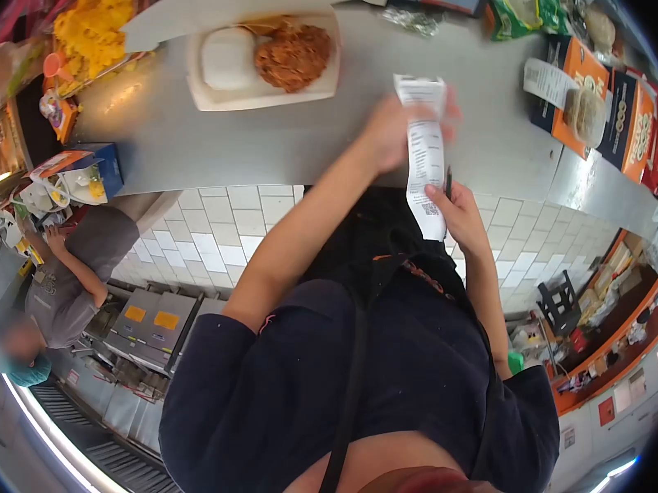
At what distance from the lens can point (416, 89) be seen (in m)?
0.230

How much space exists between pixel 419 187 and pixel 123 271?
2.930 metres

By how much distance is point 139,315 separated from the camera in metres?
1.822

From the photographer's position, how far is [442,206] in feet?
1.030

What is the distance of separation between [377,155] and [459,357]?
0.230 meters

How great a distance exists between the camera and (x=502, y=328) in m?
0.301

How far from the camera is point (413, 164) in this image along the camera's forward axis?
28.9 cm

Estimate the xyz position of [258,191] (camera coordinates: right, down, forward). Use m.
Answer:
(-0.395, -0.312, 1.365)

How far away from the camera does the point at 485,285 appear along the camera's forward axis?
0.298 metres

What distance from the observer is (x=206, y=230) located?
63.20 inches

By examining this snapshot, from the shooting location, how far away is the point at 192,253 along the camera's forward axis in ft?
5.891

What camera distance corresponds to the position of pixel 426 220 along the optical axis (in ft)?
0.999

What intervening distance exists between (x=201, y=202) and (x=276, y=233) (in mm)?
1378

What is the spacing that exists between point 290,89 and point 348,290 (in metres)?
0.257

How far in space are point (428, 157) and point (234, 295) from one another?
0.995ft

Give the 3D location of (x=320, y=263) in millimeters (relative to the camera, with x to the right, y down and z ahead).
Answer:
(-13, 26, 390)

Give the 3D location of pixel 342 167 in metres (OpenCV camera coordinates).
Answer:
(0.016, -0.091, 0.283)
